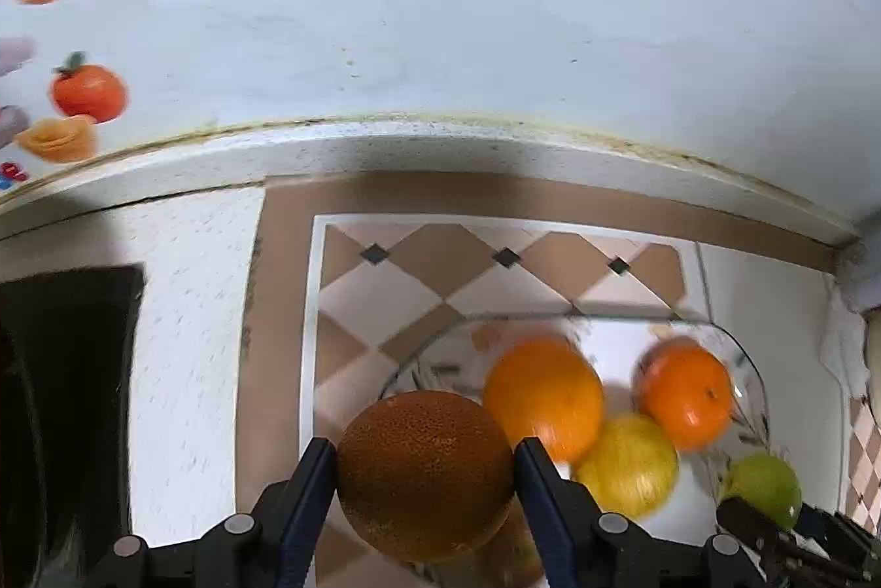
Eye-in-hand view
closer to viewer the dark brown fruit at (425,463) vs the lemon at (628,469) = The dark brown fruit
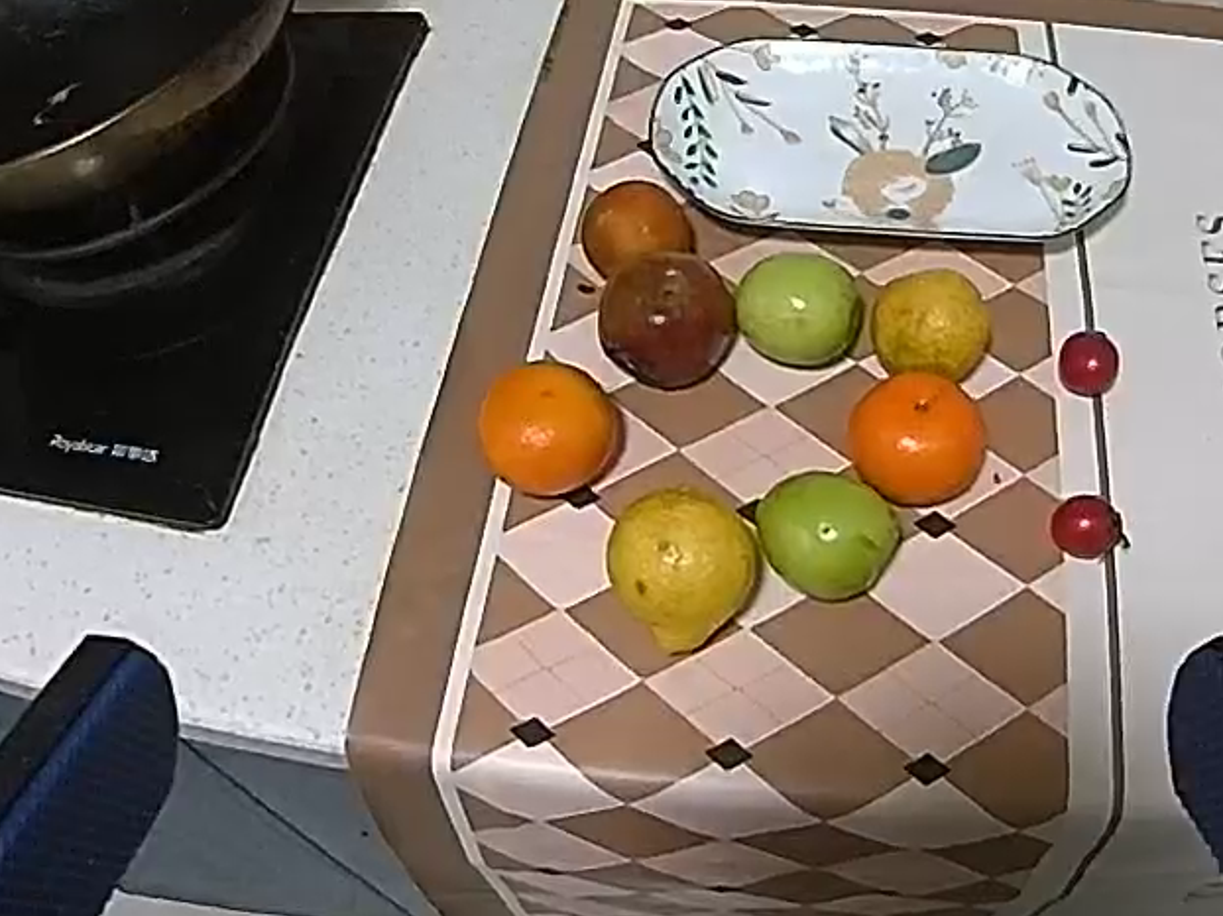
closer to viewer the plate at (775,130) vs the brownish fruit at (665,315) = The brownish fruit
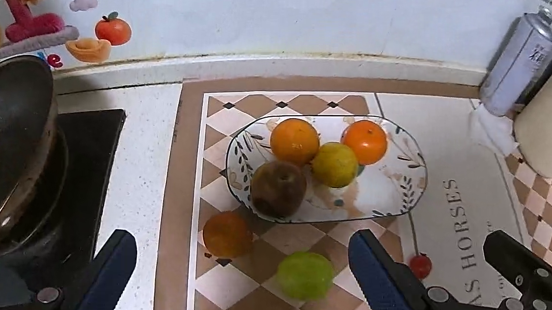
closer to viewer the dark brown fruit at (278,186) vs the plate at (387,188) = The dark brown fruit
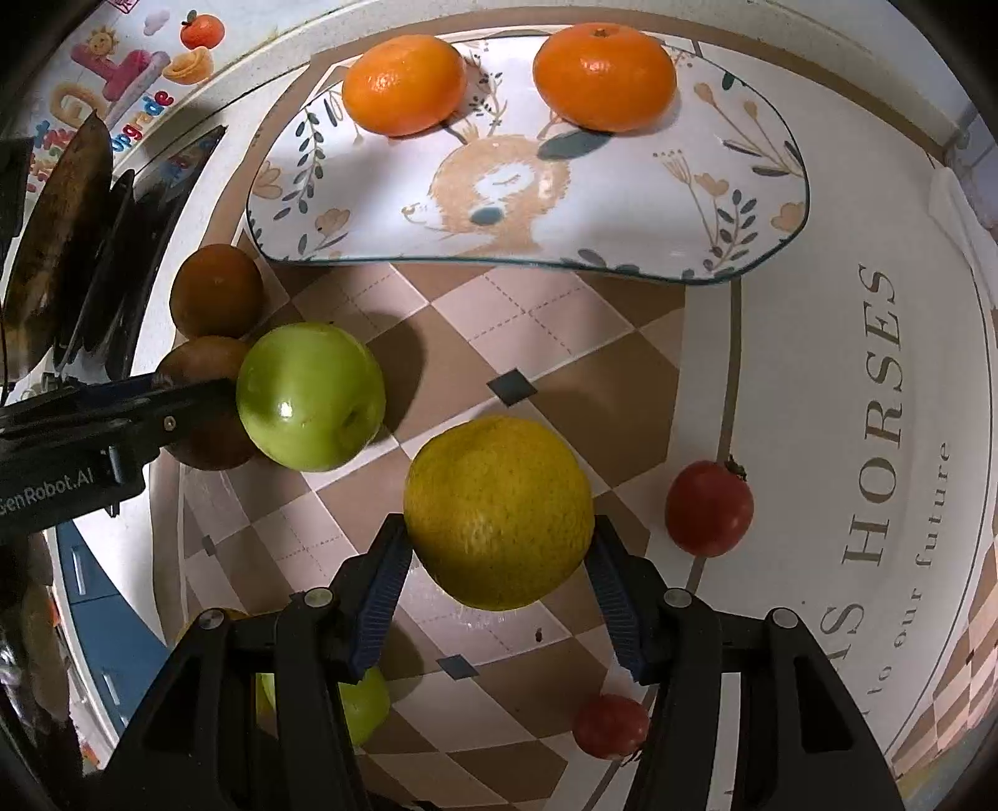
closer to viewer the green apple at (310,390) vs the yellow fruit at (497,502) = The yellow fruit
